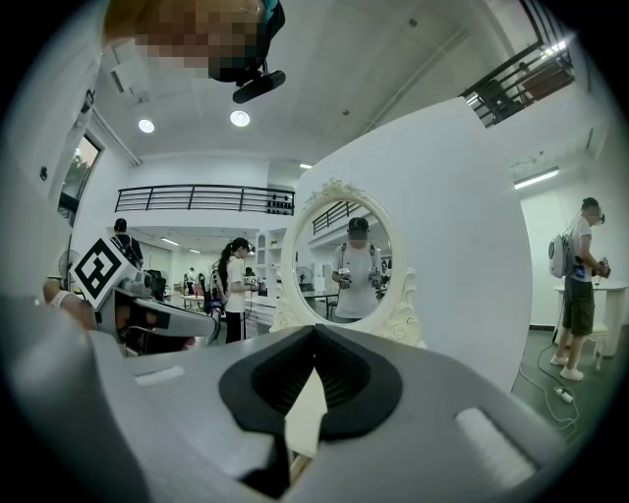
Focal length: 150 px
Operator: I want to know how far point <334, 166> is from point <283, 216>. Measure in meters. Reply in plain English.
Robot: Somewhere around 2.72 m.
Operator: point <283, 216> or point <334, 166> nearer to camera
Reply in plain English.
Robot: The closer one is point <334, 166>.
Operator: Estimate depth: point <347, 133>. Measure in meters. Reply in plain English.
Robot: Point <347, 133> sits about 4.22 m away.
Operator: which is nearer, point <359, 226> or point <350, 116>
Reply in plain English.
Robot: Point <359, 226> is closest.
Operator: what's the real distance point <345, 131> to point <226, 222>
Measure in meters. Reply in plain English.
Robot: Straight line: 4.80 m.
Operator: what is distance of point <226, 222> to the camera
Measure in meters. Reply in plain English.
Robot: The depth is 3.79 m.
